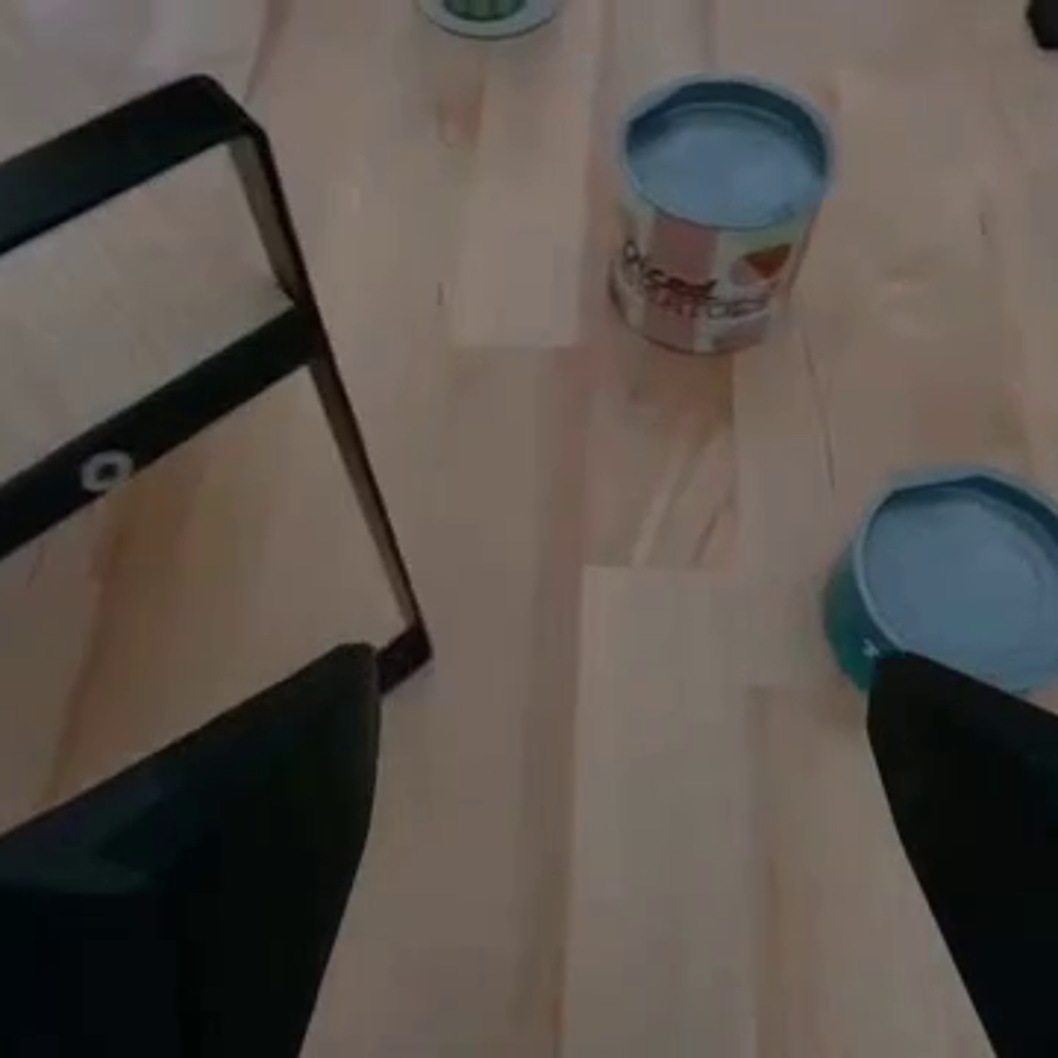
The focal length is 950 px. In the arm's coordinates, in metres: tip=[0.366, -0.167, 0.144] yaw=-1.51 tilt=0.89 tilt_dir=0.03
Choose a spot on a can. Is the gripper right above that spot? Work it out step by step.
Can: pixel (724, 145)
Spot straight below the gripper: (583, 919)
Offset right in the picture ≈ 0.041 m
Offset up in the picture ≈ 0.207 m
Picture right, in the arm's axes = (cos(yaw), sin(yaw)) = (cos(-1.51), sin(-1.51)) = (0.061, -0.998)
Picture up, in the arm's axes = (-sin(yaw), cos(yaw)) = (0.998, 0.061)
Move = offset right * picture right + offset up * picture up = 0.041 * (0.061, -0.998) + 0.207 * (0.998, 0.061) = (0.209, -0.028) m
Goal = tip + move = (0.366, -0.167) + (0.209, -0.028) = (0.575, -0.195) m
Length of the move = sqrt(0.209^2 + (-0.028)^2) = 0.211 m
Lined up (within 0.02 m)? 0.211 >= 0.02, so no
